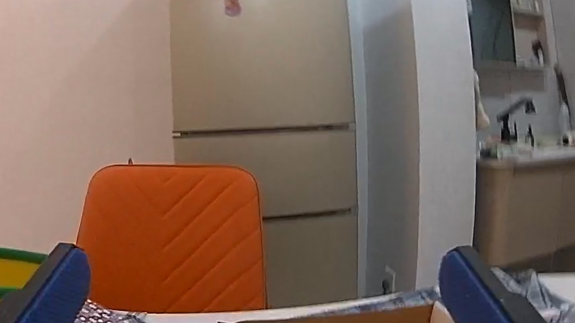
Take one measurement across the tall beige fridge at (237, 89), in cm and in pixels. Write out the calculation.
Real size ≈ 50.8 cm
Edge pixels: (173, 91), (352, 87)
Size in the image = √((352 − 173)² + (91 − 87)²) = 179 px
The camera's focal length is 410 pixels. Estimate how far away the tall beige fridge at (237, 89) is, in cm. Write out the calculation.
Depth = focal length × real size ÷ size in the image = 410 × 50.8 ÷ 179 = 116.4 cm
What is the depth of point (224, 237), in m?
0.67
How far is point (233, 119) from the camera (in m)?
1.13
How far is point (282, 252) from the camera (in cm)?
114.3
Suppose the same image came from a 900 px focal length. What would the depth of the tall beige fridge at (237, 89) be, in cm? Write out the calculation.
Depth = focal length × real size ÷ size in the image = 900 × 50.8 ÷ 179 = 255.4 cm
